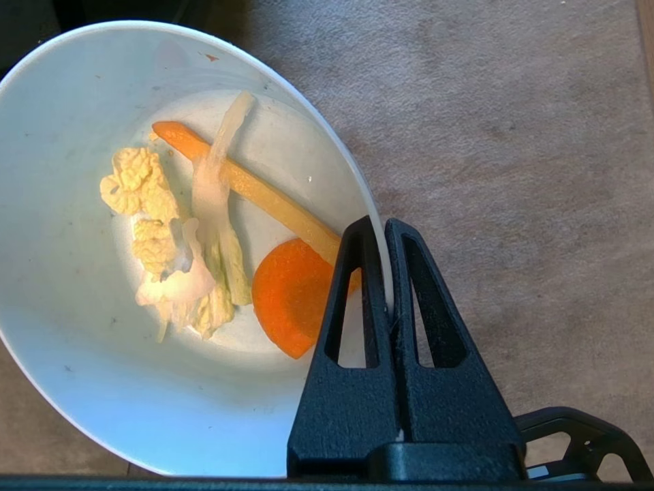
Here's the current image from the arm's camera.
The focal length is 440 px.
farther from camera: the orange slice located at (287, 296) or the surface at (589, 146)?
The surface at (589, 146), I'd say.

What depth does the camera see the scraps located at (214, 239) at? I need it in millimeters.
Around 156 millimeters.

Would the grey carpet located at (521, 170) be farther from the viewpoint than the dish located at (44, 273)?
yes

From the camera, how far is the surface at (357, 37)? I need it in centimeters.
The camera is 75.9 centimeters from the surface at (357, 37).

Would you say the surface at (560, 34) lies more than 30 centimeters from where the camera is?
yes

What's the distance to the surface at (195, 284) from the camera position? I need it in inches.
It's about 6.2 inches away.

